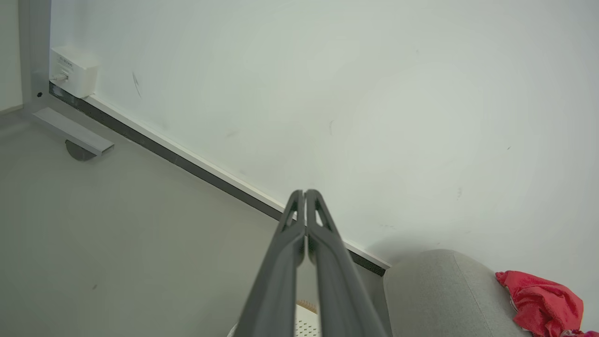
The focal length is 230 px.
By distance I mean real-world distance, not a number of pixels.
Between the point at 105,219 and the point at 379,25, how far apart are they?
0.71 metres

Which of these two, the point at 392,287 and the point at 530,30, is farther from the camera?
the point at 392,287

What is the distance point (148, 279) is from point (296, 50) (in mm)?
576

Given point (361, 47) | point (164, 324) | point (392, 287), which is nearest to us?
point (164, 324)

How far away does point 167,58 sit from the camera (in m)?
0.53

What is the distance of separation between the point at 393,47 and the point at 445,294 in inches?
22.77

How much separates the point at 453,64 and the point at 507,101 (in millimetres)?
166

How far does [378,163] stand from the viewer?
63.0 centimetres

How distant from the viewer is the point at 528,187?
62.1cm

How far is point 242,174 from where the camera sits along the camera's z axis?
2.294 feet

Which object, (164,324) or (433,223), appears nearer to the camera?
(164,324)

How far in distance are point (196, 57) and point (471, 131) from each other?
27.15 inches

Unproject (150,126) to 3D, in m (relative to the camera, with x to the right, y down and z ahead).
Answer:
(-0.418, -0.146, 0.632)

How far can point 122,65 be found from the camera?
21.38 inches

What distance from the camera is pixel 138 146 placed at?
65.2cm

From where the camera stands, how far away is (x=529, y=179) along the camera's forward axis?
0.61 meters

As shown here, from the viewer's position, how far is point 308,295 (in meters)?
0.62

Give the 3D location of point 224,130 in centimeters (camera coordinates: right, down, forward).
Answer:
(-20.4, -13.1, 61.9)

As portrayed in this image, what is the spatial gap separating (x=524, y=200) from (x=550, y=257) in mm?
330

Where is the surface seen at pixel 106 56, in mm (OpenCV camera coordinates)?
(-474, -299, 535)

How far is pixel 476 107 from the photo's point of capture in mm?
523

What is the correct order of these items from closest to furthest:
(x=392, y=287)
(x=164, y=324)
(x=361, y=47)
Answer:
(x=164, y=324)
(x=361, y=47)
(x=392, y=287)

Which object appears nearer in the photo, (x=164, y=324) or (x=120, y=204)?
(x=164, y=324)
